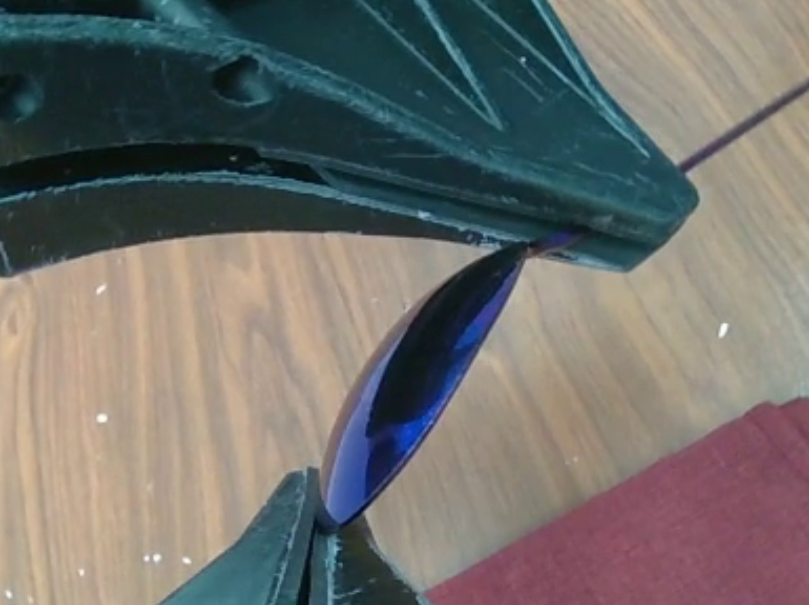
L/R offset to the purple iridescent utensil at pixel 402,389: right: 0.013 m
